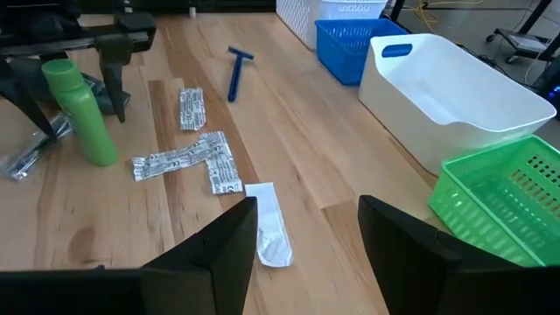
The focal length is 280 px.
Left of the end effector or right of it, where's the green bottle cap? Answer: left
To get my fingers lined up with the white bin at x=451, y=108, which way and how far do I move sideways? Answer: 23.7 cm right
How much does the wrist need to advance for the fingertips to be even with the green bottle cap? Answer: ~12.1 cm
